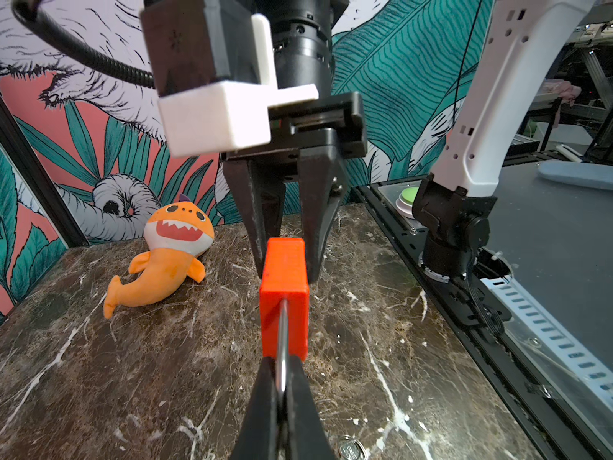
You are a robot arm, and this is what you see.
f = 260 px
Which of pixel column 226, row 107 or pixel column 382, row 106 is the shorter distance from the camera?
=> Pixel column 226, row 107
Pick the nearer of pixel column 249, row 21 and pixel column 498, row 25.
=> Pixel column 249, row 21
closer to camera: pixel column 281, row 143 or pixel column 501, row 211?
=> Pixel column 281, row 143
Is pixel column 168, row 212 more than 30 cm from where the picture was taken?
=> Yes
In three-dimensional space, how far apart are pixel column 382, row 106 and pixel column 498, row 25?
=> 33.0 cm
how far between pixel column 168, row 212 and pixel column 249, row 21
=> 43.9 cm
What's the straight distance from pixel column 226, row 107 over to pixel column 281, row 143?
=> 7.4 cm
